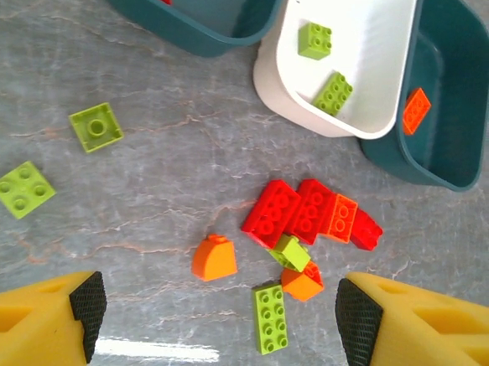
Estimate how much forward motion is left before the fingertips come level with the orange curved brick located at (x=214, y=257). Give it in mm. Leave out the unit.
154

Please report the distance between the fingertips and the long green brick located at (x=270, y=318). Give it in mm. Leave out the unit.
268

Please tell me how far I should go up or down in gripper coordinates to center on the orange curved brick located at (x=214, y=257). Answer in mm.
down by 125

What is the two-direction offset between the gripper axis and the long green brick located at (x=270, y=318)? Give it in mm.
right by 50, down by 208

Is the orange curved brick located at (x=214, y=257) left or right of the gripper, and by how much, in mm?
left by 5

